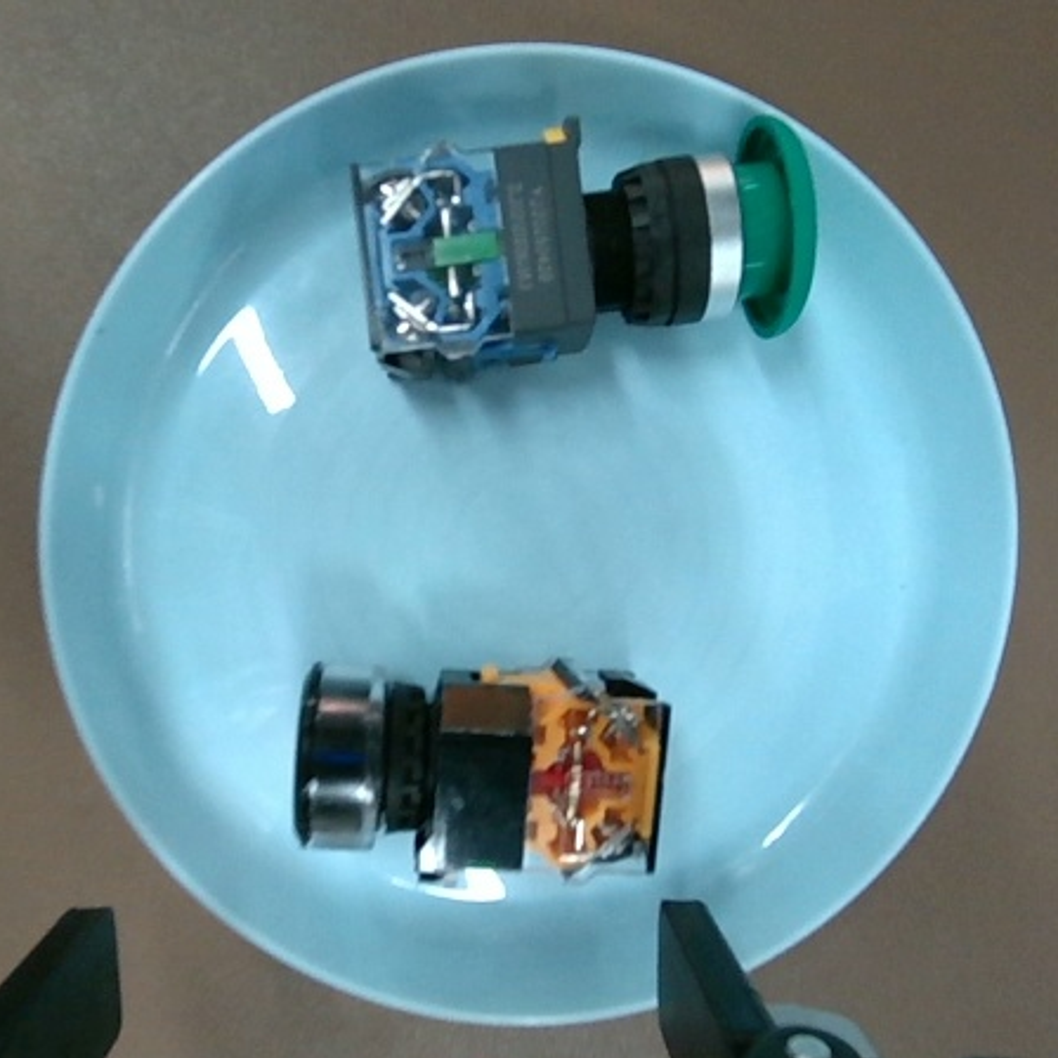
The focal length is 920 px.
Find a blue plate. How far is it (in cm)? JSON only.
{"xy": [756, 525], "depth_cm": 18.9}
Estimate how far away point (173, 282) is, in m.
0.172
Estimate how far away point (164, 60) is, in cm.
18.2
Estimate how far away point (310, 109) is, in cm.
16.4
